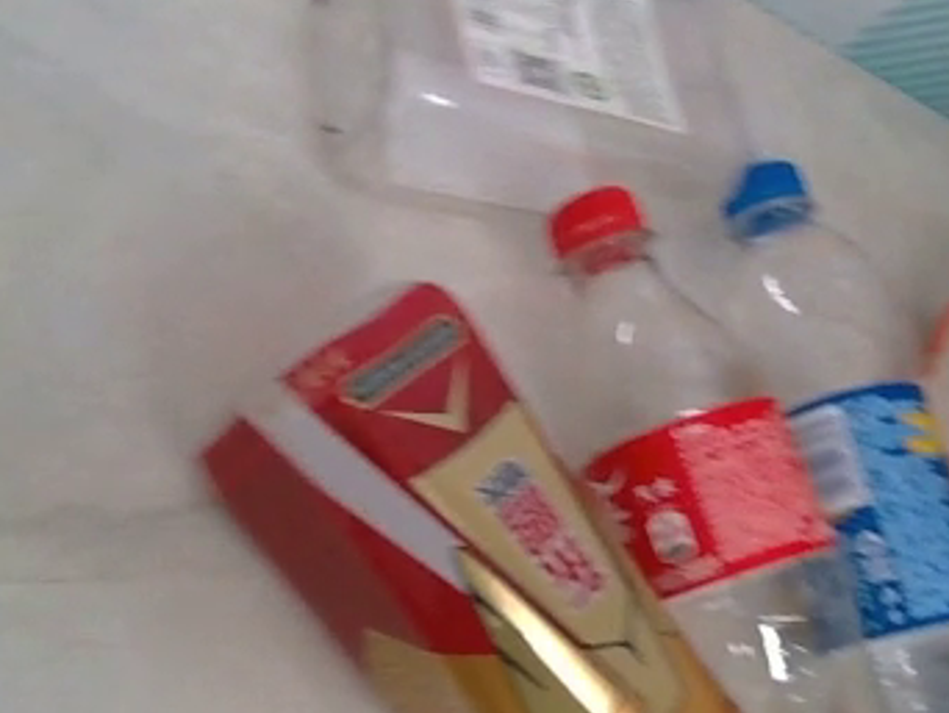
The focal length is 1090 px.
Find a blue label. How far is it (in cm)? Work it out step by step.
Location: (886, 481)
Edge pixels: (851, 391), (932, 621)
Apparent size = √((932 − 851)² + (621 − 391)²) = 244 px
Real size ≈ 7.4 cm
Depth = focal length × real size ÷ apparent size = 1090 × 7.4 ÷ 244 = 33.1 cm
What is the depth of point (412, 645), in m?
0.245
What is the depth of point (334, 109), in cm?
34.3
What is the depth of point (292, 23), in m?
0.363
